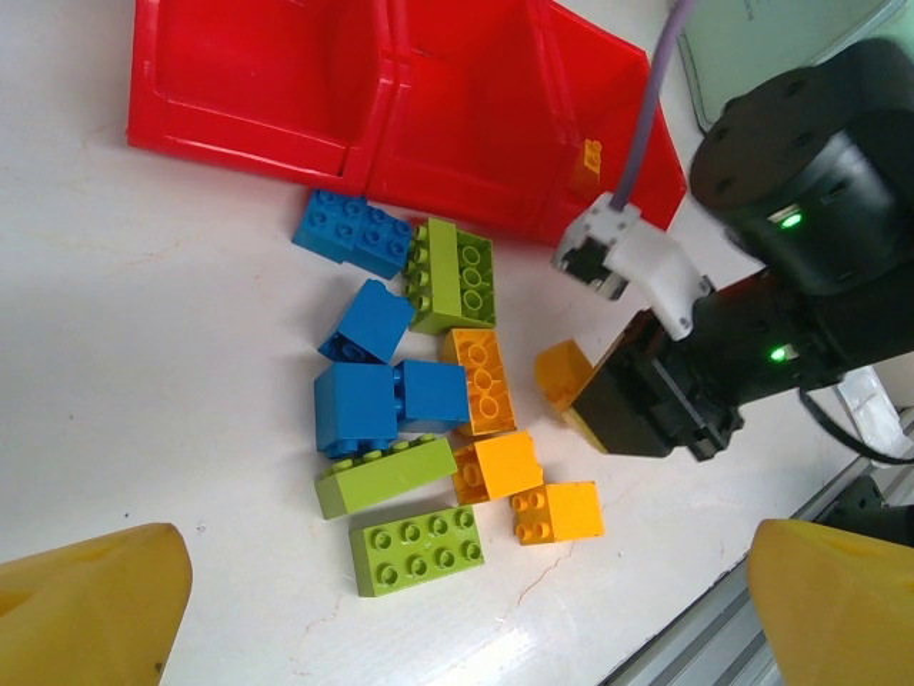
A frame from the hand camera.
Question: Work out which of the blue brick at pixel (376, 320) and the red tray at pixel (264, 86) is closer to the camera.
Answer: The blue brick.

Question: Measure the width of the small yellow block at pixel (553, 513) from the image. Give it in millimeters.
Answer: ~30 mm.

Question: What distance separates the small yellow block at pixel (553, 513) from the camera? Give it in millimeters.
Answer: ~311 mm.

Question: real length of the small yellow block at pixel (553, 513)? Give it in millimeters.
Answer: ~48 mm.

